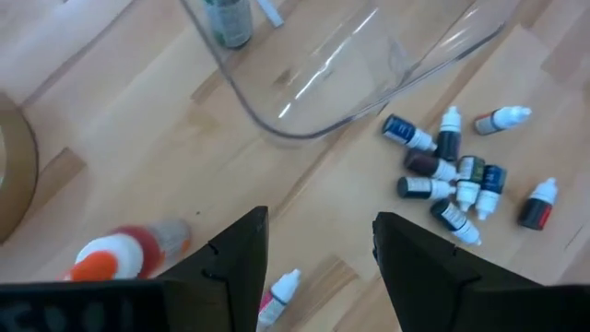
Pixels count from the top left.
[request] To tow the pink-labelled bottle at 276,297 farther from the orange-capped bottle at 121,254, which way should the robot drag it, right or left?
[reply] right
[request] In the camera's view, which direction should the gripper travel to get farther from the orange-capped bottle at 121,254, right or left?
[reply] right
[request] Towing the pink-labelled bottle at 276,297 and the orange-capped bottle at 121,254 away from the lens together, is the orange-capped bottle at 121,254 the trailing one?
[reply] yes
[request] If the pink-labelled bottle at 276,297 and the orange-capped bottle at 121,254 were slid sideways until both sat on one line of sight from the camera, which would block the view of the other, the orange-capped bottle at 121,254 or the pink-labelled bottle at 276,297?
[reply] the orange-capped bottle
